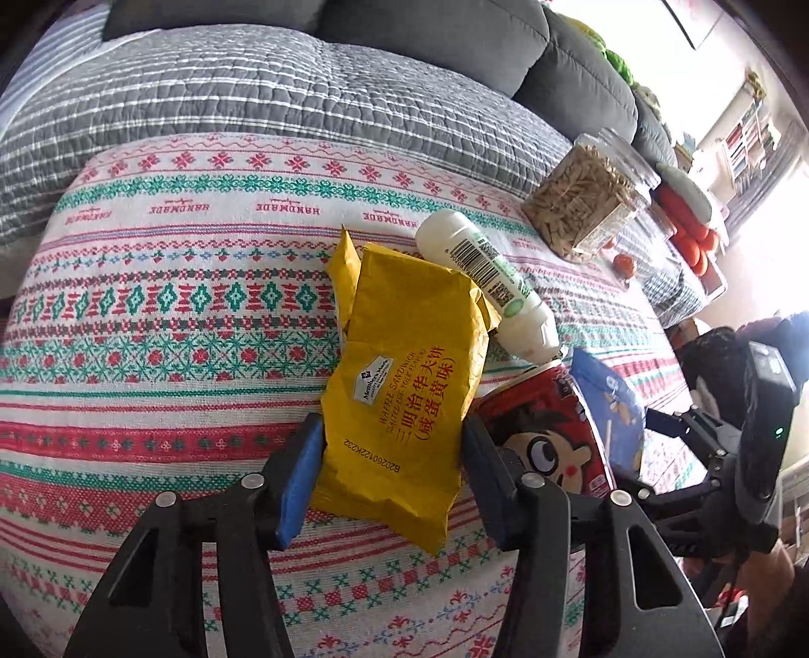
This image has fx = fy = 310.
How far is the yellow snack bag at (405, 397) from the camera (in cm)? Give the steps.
Physical size ≈ 5.3 cm
Endpoints: (326, 382), (467, 409)
Apparent size = sqrt((467 - 326)^2 + (409 - 382)^2) = 144 px
Depth = focal length * physical size / apparent size = 310 * 5.3 / 144 = 11.4 cm
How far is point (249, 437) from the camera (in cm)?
10.7
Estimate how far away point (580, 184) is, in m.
0.244
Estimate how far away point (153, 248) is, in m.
0.123
